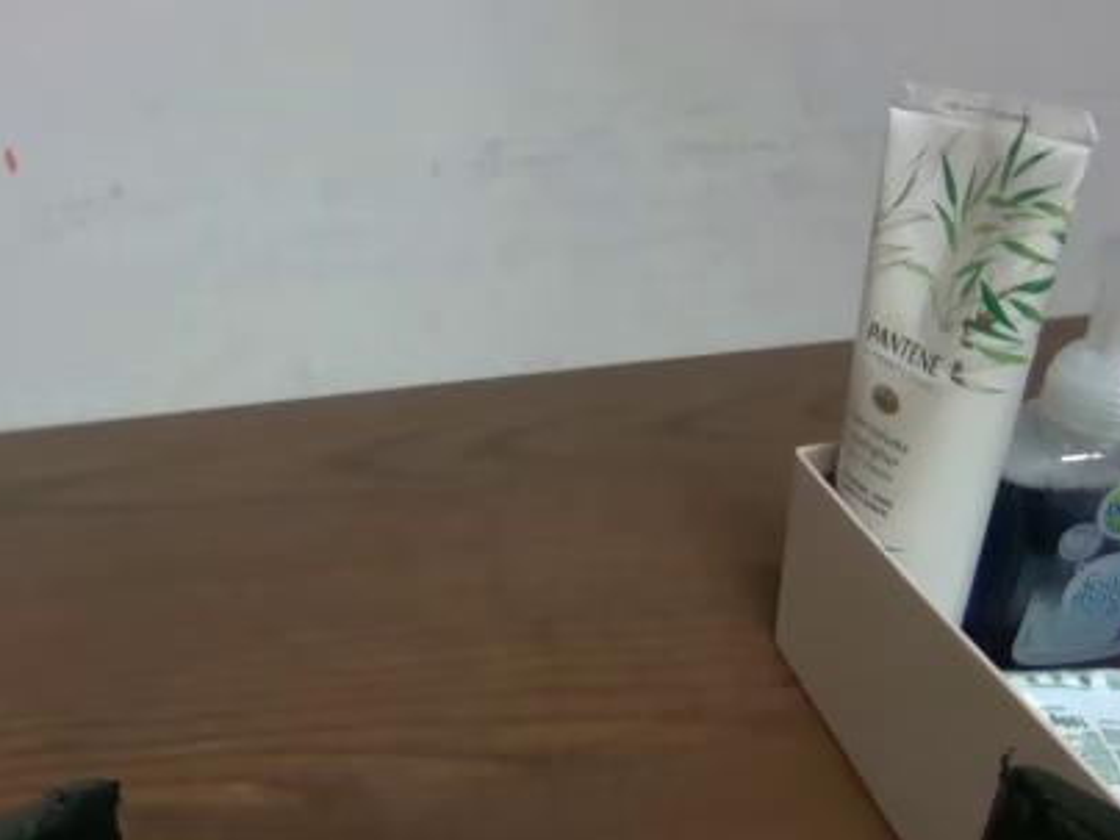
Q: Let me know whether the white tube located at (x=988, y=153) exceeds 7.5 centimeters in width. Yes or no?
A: No
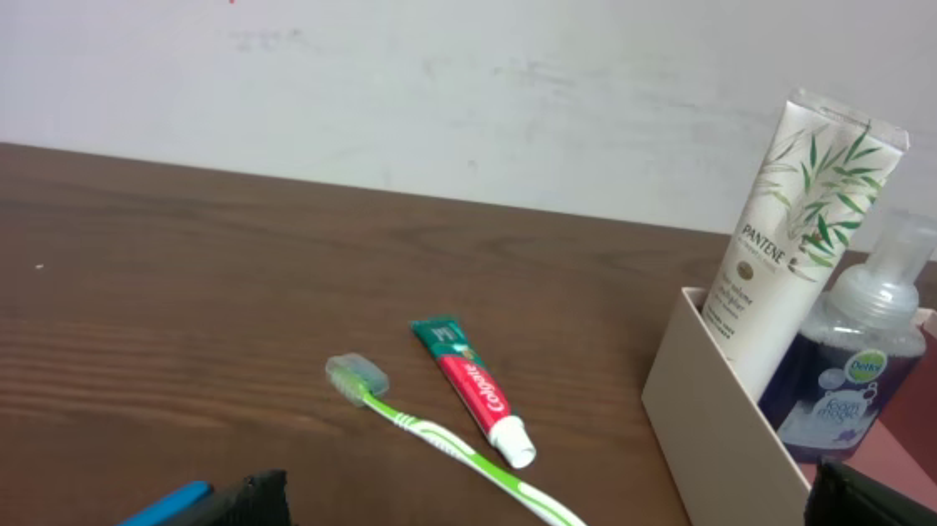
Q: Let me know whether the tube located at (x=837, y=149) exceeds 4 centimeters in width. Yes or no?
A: Yes
